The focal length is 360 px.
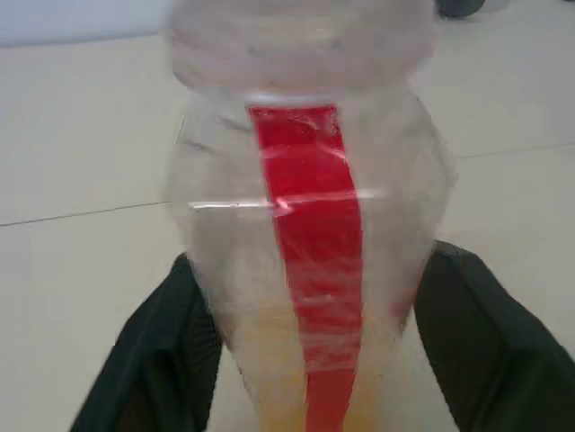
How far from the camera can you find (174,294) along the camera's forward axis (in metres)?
0.067

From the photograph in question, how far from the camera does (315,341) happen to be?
0.222ft

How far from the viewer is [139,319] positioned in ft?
0.212

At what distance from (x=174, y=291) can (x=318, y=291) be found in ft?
0.091

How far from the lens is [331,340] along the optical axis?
0.222ft

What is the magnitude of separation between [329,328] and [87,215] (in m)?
0.247

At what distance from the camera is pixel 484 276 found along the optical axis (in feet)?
0.236

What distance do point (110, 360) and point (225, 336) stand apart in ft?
0.072

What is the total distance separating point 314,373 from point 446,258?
0.121ft

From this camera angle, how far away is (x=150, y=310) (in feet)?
0.215

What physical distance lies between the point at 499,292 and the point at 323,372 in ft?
0.126

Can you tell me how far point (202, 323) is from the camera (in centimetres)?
6.8

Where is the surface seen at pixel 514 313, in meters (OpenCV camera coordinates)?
(0.041, 0.017, 0.064)

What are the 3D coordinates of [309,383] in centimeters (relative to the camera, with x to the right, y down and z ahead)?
(0.4, 3.5, 7.6)

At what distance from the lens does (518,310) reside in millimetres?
65

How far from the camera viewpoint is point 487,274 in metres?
0.074

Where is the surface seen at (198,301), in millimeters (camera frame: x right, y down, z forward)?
(-17, 15, 67)
